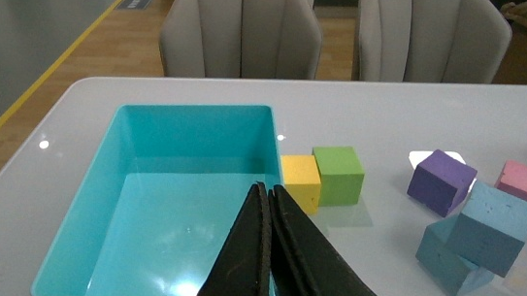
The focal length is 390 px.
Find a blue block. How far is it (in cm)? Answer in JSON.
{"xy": [457, 275], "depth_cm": 42.2}
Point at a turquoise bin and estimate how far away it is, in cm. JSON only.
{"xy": [173, 173], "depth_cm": 61.4}
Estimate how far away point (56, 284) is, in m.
0.370
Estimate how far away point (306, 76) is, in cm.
101.9
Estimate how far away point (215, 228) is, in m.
0.521
